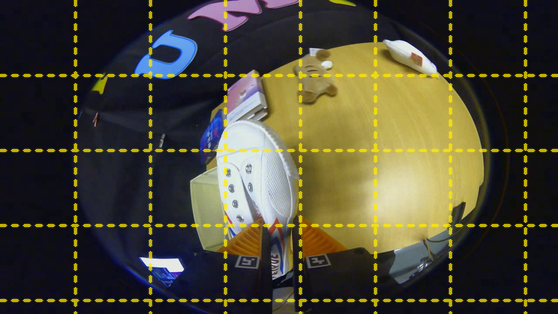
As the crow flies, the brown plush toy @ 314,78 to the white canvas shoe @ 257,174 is 38 centimeters.
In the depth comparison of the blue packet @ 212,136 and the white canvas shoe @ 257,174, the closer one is the white canvas shoe.
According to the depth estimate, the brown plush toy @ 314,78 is 34 centimeters from the camera.
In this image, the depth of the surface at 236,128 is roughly 14 centimeters.
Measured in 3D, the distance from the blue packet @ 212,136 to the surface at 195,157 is 58 centimeters.
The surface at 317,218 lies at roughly 34 centimeters from the camera.
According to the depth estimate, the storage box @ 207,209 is 42 centimeters from the camera.
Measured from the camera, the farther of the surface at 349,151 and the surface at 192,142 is the surface at 192,142.
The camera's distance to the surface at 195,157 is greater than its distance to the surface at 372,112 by 72 centimeters.
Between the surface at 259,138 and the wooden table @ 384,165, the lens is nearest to the surface at 259,138.
